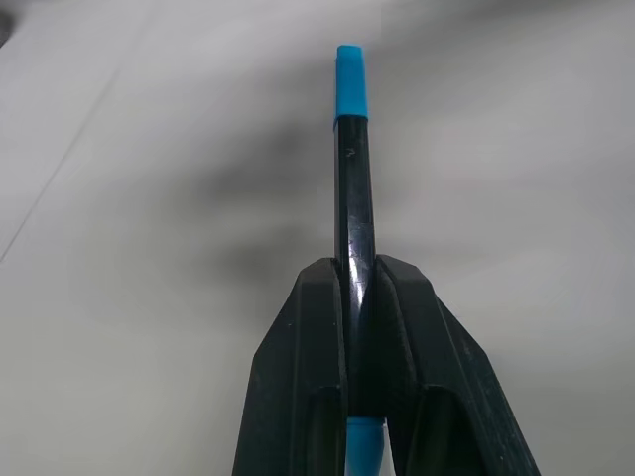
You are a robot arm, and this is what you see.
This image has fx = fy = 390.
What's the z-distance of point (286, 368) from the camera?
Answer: 6.2 cm
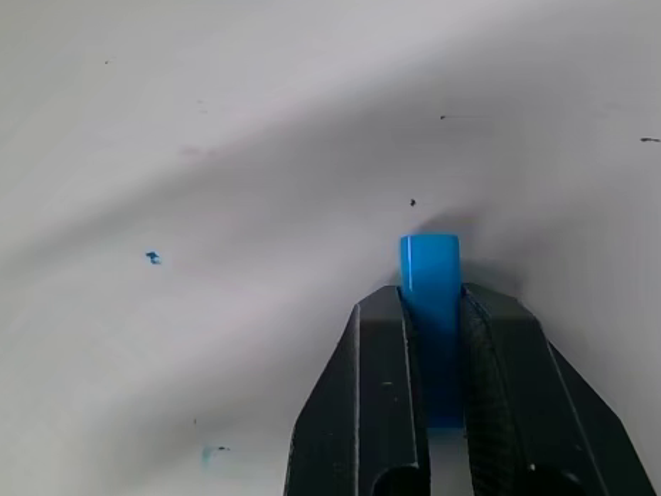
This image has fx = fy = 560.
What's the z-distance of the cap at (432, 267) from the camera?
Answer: 9.2 cm
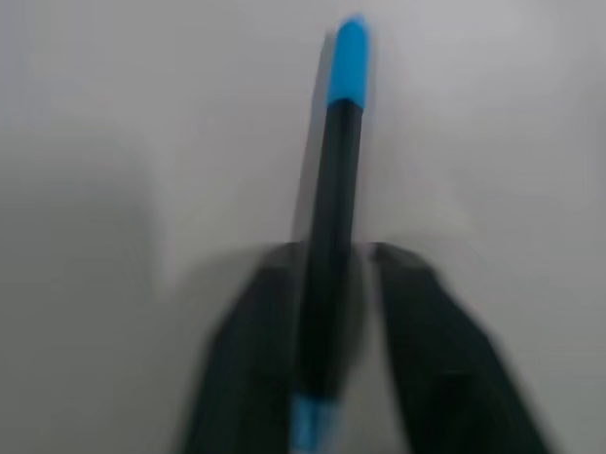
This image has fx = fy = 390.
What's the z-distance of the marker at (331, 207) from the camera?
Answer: 9.7 cm
